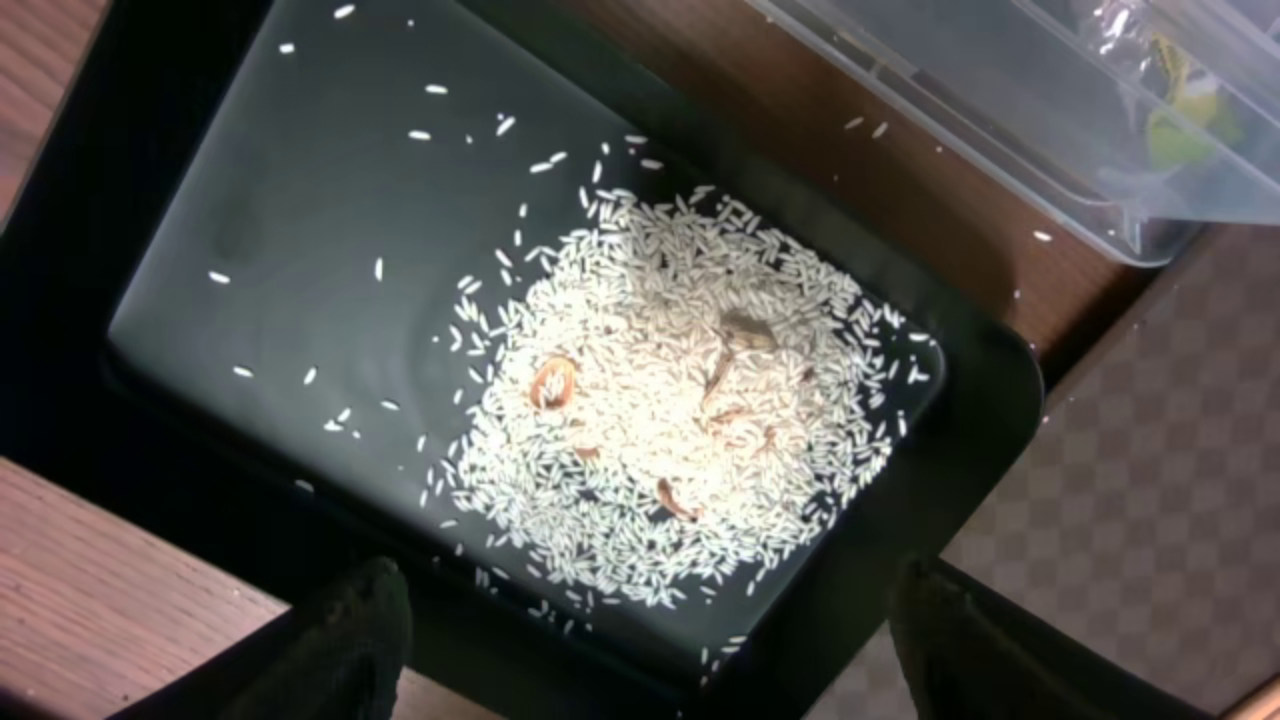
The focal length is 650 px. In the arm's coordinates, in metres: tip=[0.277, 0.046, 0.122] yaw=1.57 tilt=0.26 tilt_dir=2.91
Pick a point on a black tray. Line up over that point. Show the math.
Black tray: pixel (313, 197)
Where the gripper would land: (618, 386)
Error right in the picture: about -0.097 m
Error up in the picture: about 0.061 m
Picture right, in the arm's axes = (cos(yaw), sin(yaw)) = (cos(1.57), sin(1.57)) = (0.001, 1.000)
Picture up, in the arm's axes = (-sin(yaw), cos(yaw)) = (-1.000, 0.001)
Move = error right * picture right + error up * picture up = -0.097 * (0.001, 1.000) + 0.061 * (-1.000, 0.001) = (-0.061, -0.097) m
Goal = tip + move = (0.277, 0.046) + (-0.061, -0.097) = (0.216, -0.051) m
Length of the move = sqrt((-0.061)^2 + (-0.097)^2) = 0.115 m
Already lined up (within 0.02 m)? 0.115 >= 0.02, so no
